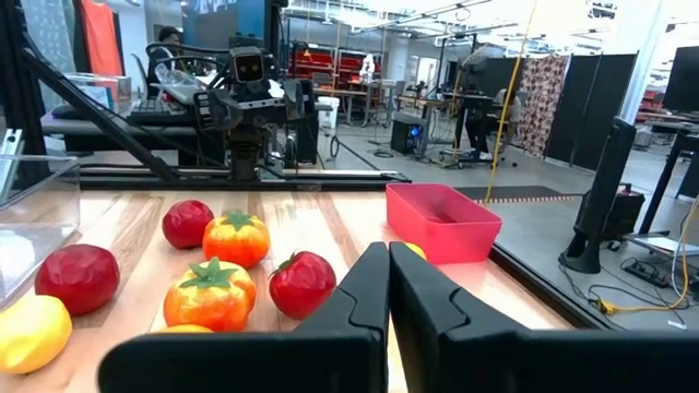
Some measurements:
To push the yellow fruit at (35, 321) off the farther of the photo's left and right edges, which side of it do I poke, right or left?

left

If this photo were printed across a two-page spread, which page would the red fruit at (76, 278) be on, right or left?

left

